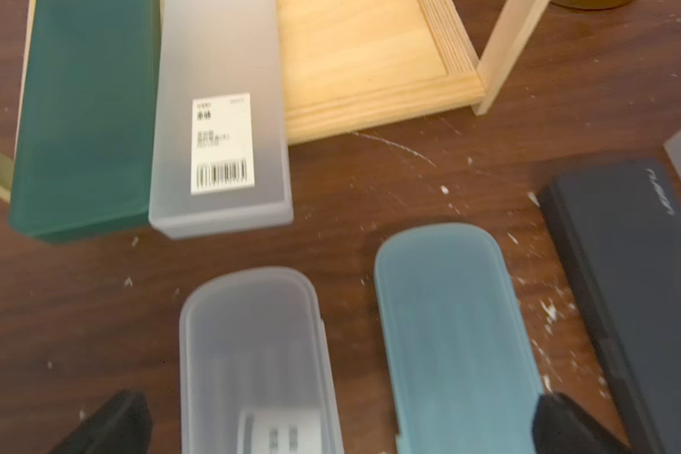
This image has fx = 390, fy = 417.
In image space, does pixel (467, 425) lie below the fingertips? Yes.
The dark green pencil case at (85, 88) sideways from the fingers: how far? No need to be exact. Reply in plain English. Just about 15 centimetres to the left.
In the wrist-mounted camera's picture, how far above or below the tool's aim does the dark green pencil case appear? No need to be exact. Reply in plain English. Move 3 centimetres up.
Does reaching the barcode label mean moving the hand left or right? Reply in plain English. The barcode label? left.
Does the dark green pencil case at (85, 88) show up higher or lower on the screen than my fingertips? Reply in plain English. In the image, the dark green pencil case at (85, 88) appears higher than the fingertips.
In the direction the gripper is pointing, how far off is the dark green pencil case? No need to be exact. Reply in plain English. Still 16 centimetres.
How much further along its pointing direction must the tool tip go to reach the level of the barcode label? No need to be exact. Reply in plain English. The barcode label: 13 centimetres.
